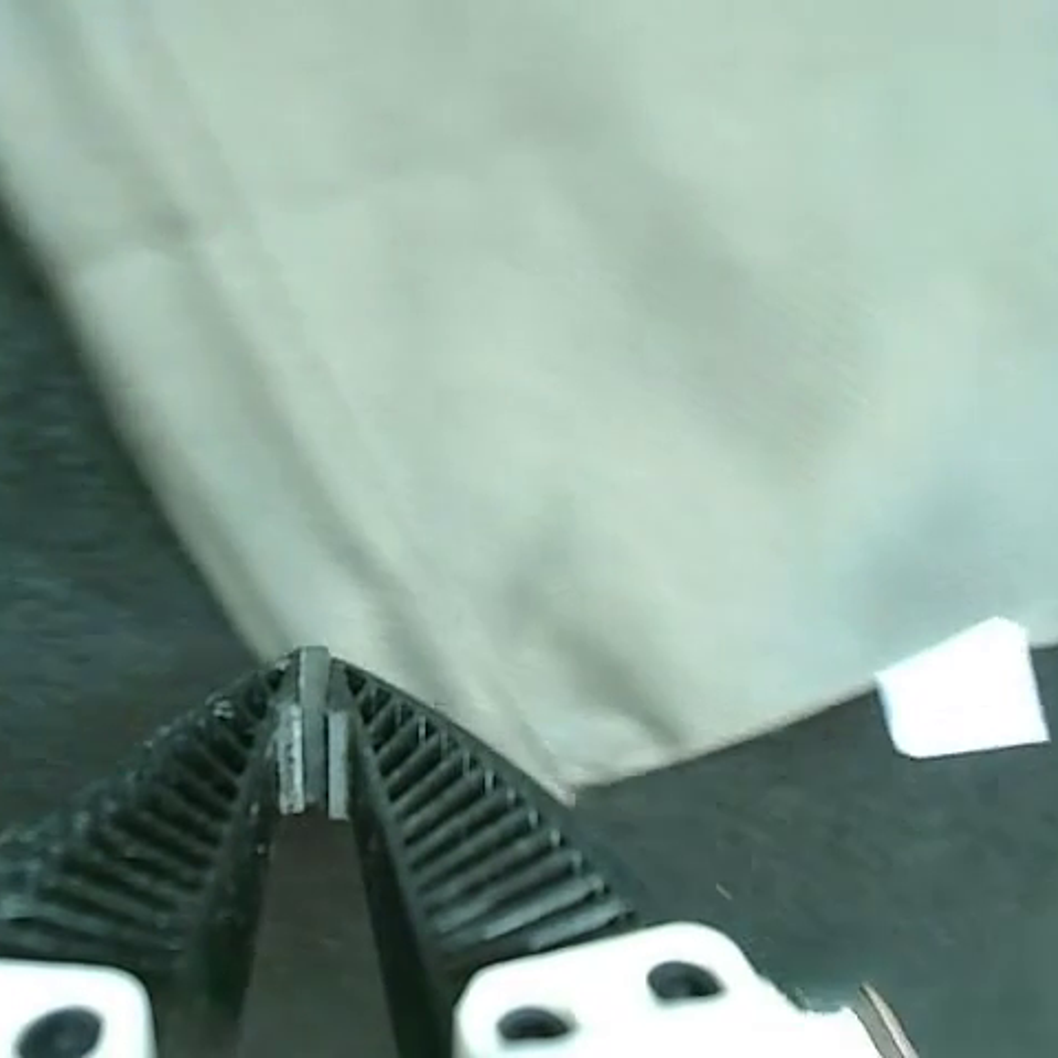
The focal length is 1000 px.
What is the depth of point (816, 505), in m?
0.160
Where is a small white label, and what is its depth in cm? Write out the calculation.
Pixel: (964, 688)
Edges: (884, 710), (1035, 677)
Span in the image = sqrt((1035 - 884)^2 + (710 - 677)^2) = 155 px
Real span ≈ 2.4 cm
Depth = focal length * real span / span in the image = 1000 * 2.4 / 155 = 15.5 cm
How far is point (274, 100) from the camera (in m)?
0.127
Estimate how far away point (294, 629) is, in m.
0.153
